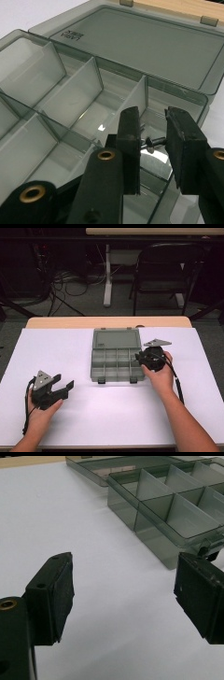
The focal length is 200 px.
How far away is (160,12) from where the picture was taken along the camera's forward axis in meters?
0.262

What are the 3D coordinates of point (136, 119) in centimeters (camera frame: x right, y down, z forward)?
(1.1, 0.3, 8.9)

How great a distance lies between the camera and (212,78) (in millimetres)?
175

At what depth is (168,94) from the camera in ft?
0.496

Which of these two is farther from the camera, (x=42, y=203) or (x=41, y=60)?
(x=41, y=60)

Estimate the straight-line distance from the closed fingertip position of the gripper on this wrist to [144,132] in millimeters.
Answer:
57

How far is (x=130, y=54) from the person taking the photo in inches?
8.67

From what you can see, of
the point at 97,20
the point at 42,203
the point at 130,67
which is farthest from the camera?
the point at 97,20

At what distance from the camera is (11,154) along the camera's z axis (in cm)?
13.9

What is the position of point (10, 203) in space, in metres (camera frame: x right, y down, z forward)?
(-0.026, 0.024, 0.057)

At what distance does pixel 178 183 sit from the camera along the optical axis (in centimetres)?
7.7

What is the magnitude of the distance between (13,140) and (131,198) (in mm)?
86

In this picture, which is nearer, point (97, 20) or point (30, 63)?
point (30, 63)

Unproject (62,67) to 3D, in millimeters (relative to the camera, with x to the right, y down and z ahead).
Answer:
(-49, -46, 215)

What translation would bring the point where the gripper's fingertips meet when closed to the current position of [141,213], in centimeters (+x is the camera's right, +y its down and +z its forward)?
(-0.2, 6.1, 2.3)

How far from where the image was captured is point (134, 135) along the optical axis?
0.076 m

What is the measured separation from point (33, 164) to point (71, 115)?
0.047 metres

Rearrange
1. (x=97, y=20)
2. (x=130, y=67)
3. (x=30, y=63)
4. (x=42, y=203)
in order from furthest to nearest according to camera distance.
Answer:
(x=97, y=20), (x=30, y=63), (x=130, y=67), (x=42, y=203)

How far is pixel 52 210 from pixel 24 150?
97 mm

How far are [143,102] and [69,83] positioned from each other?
6.0cm

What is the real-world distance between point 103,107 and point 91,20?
0.450 feet

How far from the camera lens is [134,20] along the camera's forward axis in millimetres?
260

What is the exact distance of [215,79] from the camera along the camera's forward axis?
0.172m

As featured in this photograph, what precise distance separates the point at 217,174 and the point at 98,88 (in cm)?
15.0

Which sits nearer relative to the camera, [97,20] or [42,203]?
[42,203]

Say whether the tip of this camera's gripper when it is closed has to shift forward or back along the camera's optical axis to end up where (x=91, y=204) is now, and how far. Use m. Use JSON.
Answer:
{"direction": "back", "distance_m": 0.060}

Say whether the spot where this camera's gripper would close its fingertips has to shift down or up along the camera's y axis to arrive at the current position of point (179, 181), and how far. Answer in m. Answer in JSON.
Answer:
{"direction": "down", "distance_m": 0.021}
